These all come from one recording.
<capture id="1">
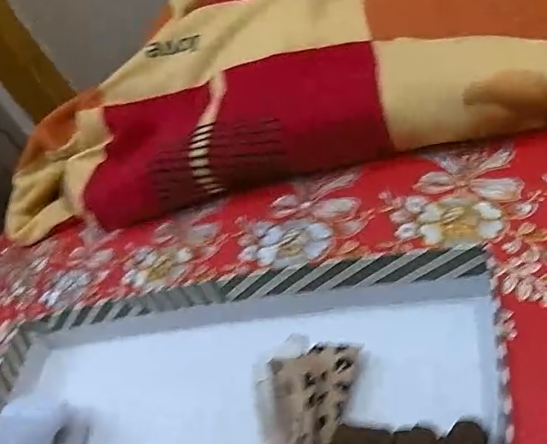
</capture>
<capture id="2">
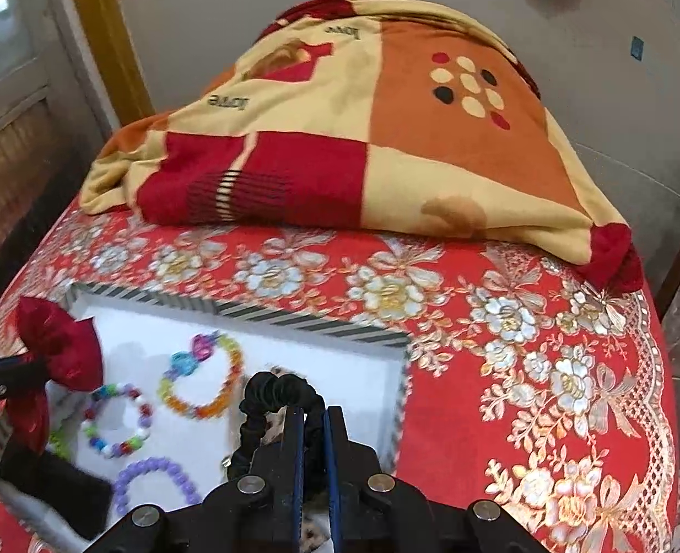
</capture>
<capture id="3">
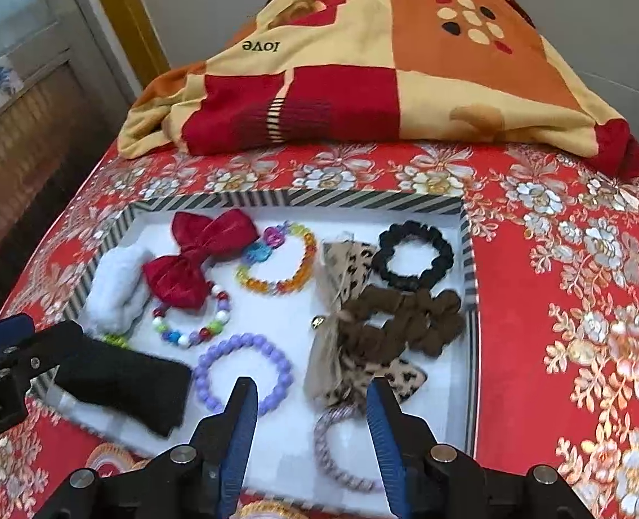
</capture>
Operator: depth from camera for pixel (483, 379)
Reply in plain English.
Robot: Looking through the camera, pixel (483, 379) is about 20.1 cm away.
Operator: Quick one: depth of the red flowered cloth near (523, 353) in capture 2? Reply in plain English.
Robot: The range from the camera to the red flowered cloth near (523, 353) in capture 2 is 25.0 cm.
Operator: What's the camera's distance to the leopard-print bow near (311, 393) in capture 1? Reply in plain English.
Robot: Seen from the camera, the leopard-print bow near (311, 393) in capture 1 lies at a depth of 21.5 cm.
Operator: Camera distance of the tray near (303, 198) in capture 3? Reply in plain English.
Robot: The estimated depth of the tray near (303, 198) in capture 3 from the camera is 29.5 cm.
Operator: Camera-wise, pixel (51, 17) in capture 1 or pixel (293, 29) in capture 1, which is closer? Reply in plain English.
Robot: Comparing pixel (51, 17) in capture 1 and pixel (293, 29) in capture 1, the smaller distance from the camera belongs to pixel (293, 29) in capture 1.
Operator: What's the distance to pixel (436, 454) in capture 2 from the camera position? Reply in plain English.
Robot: The distance from the camera to pixel (436, 454) in capture 2 comes out to 20.2 cm.
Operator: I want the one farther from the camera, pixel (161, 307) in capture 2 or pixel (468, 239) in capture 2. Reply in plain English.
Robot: For pixel (161, 307) in capture 2 versus pixel (468, 239) in capture 2, the deeper object is pixel (468, 239) in capture 2.
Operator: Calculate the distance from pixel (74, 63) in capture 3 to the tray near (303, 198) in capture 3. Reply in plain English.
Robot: Between pixel (74, 63) in capture 3 and the tray near (303, 198) in capture 3, the distance is 64.3 cm.
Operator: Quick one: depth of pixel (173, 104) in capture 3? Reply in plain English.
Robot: The camera sees pixel (173, 104) in capture 3 at a depth of 44.5 cm.
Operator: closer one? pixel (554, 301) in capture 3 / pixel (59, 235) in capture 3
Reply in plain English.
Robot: Of the two, pixel (554, 301) in capture 3 and pixel (59, 235) in capture 3, the one nearest the camera is pixel (554, 301) in capture 3.
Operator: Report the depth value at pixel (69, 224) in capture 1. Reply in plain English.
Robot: The depth of pixel (69, 224) in capture 1 is 51.1 cm.
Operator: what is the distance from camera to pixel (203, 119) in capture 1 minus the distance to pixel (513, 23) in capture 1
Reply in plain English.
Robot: The distance from the camera to pixel (203, 119) in capture 1 exceeds that to pixel (513, 23) in capture 1 by 7.7 cm.
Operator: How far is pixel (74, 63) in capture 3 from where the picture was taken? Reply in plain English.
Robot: Relative to the camera, pixel (74, 63) in capture 3 sits at a depth of 49.9 cm.
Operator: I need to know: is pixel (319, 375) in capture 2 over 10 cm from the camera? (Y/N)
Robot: Y
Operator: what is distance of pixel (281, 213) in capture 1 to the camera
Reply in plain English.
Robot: The z-distance from the camera to pixel (281, 213) in capture 1 is 36.4 cm.
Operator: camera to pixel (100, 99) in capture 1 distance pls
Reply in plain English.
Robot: Seen from the camera, pixel (100, 99) in capture 1 lies at a depth of 48.2 cm.
